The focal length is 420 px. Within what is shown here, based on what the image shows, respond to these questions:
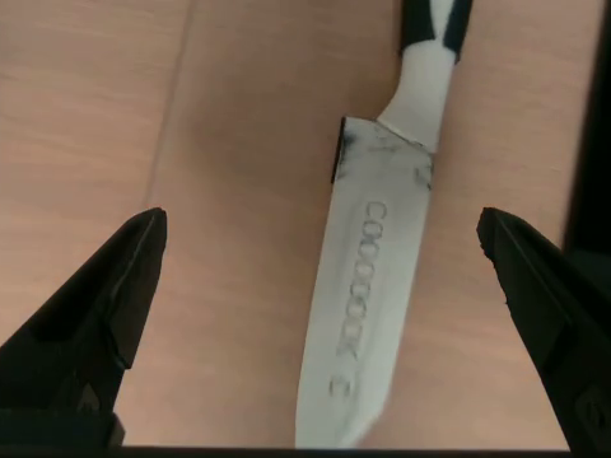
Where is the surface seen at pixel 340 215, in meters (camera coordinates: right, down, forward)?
(0.017, -0.006, 0.204)

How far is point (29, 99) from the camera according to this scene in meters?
0.21

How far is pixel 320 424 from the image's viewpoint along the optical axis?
0.20 m

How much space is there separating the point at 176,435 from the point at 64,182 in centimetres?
14.4

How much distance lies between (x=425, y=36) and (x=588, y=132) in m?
0.10

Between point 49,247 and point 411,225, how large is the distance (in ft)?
0.61

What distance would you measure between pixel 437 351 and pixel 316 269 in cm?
7.5

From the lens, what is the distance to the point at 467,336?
0.21m

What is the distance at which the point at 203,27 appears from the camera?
0.727 feet

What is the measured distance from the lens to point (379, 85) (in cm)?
22.2

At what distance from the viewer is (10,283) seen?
0.688 ft

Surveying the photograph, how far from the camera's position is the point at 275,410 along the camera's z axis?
21.1 cm

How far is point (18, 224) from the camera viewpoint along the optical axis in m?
0.21

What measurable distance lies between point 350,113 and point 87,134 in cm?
14.0

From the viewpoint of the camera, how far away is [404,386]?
0.21 m

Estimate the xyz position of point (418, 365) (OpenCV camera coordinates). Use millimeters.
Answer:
(57, 70, 214)

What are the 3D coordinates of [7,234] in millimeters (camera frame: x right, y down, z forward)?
(-156, 3, 211)

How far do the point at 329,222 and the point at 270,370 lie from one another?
0.08 meters
